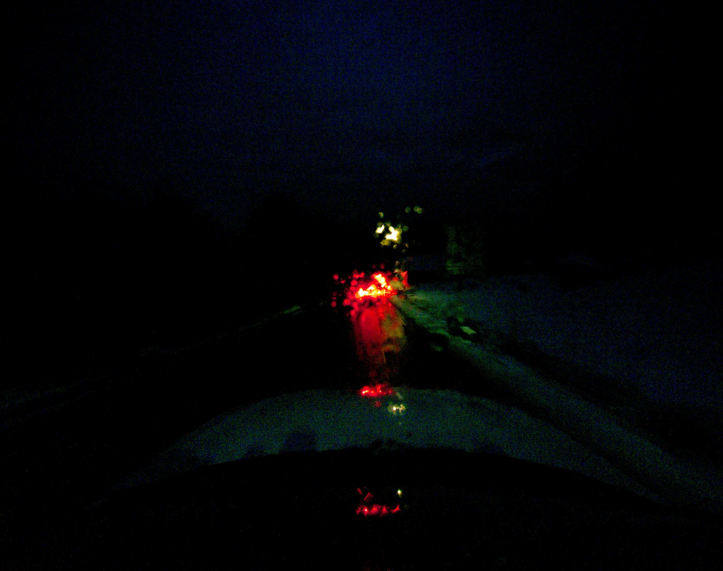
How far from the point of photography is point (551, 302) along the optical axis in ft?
46.9

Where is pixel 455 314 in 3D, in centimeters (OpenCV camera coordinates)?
(442, 151, 1347)

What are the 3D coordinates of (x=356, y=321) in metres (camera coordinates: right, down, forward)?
(-0.40, 1.57, 11.35)

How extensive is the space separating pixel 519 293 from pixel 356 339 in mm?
17473

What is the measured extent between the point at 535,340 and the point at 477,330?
1.60m

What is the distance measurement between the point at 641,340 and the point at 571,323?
2506mm

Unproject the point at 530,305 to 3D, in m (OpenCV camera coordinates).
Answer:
(8.61, 1.14, 14.21)

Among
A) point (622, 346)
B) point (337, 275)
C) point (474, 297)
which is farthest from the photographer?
point (337, 275)

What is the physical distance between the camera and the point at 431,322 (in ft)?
35.1

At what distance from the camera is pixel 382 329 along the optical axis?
30.5 ft

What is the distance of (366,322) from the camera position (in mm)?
11199

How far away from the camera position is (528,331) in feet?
29.8

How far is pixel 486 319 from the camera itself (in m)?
11.8

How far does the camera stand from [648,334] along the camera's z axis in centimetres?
721

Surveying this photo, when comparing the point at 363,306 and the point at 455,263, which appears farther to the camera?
the point at 363,306

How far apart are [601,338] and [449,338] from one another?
4.02 m

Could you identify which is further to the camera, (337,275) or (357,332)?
(337,275)

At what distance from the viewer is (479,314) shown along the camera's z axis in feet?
44.1

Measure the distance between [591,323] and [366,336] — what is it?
25.0ft

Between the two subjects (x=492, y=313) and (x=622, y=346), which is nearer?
(x=622, y=346)

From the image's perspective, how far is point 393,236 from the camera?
87.4ft

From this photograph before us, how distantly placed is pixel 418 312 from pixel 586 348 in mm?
8014

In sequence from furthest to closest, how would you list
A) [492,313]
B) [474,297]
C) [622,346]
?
[474,297]
[492,313]
[622,346]
